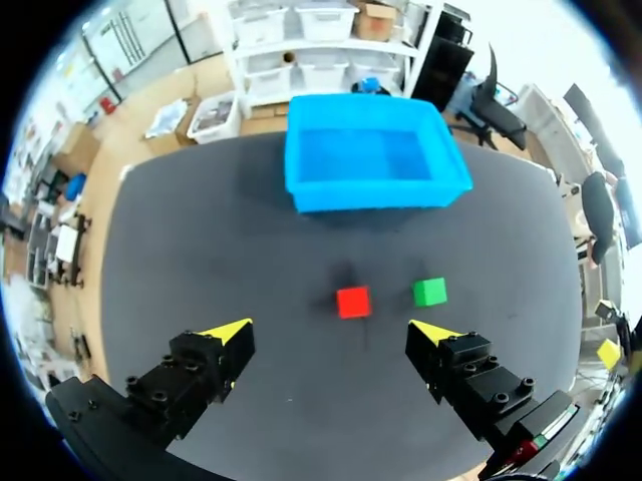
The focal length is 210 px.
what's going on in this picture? two black grippers with yellow tips reach over a dark grey table holding a blue bin, a red block and a green block, with a cluttered room around it.
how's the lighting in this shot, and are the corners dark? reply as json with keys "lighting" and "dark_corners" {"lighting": "bright", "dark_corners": true}
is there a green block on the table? yes, there is
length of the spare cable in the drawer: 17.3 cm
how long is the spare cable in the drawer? the spare cable in the drawer is 17.3 cm long.
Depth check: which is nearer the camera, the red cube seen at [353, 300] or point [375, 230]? red cube seen at [353, 300]
